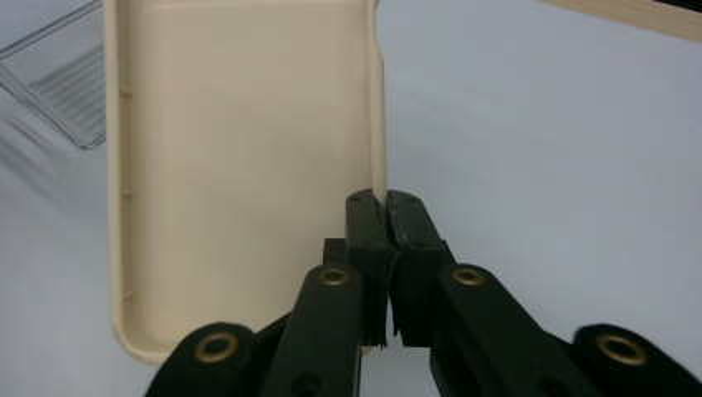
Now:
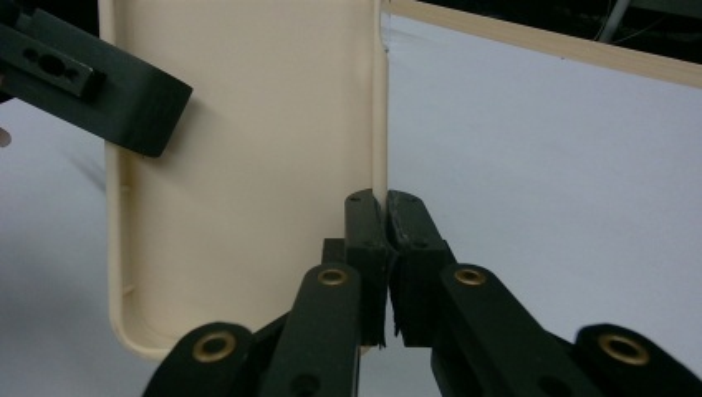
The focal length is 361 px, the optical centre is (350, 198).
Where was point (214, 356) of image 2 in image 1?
on the gripper
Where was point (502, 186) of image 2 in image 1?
[419, 133]
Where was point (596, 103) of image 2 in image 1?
[527, 41]
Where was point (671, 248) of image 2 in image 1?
[571, 193]
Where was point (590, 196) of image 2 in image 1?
[504, 142]
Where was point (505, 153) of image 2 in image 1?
[427, 98]
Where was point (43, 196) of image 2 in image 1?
out of view
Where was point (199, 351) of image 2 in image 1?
on the gripper
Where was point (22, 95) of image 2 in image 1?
moved
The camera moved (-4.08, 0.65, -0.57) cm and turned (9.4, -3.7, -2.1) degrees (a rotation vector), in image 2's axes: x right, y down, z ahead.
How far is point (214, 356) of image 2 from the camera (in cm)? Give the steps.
In image 1: it moves with the camera, so can't triangulate
Depth ≈ 5.4 cm
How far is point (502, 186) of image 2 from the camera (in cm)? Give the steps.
In image 1: (419, 133)
Lens distortion: small
Without the rotation = (419, 133) rotated by (-9.4, 3.7, 2.1) degrees = (444, 195)
Parallax in x = 444 − 502 = -58 px
Pixels from centre = 444 − 350 = 94 px
Depth = (focal length × move right − pixels from centre × move ahead) ÷ parallax = (361 × (-4.08) − 94 × (-0.57)) ÷ (-58) = (-1472.88 − (-53.58)) ÷ (-58) = -1419.3 ÷ (-58) = 24.5 cm
